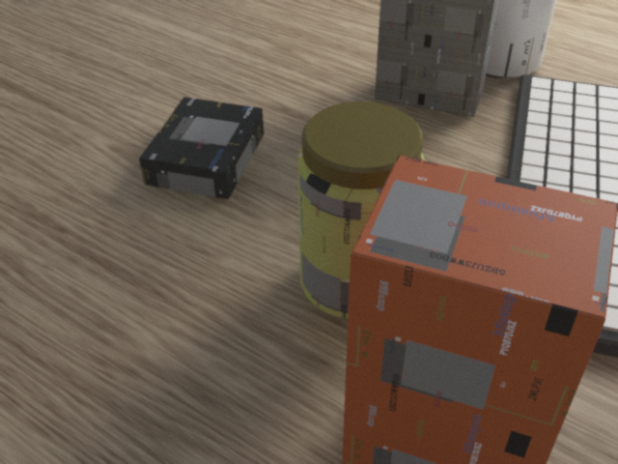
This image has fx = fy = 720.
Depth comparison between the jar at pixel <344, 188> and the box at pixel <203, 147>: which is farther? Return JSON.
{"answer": "box"}

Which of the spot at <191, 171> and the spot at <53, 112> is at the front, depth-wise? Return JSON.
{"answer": "spot at <191, 171>"}

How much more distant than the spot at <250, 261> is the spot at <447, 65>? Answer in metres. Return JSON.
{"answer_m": 0.10}

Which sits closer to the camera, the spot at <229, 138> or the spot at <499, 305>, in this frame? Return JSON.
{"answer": "spot at <499, 305>"}

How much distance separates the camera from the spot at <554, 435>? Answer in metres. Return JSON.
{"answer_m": 0.30}

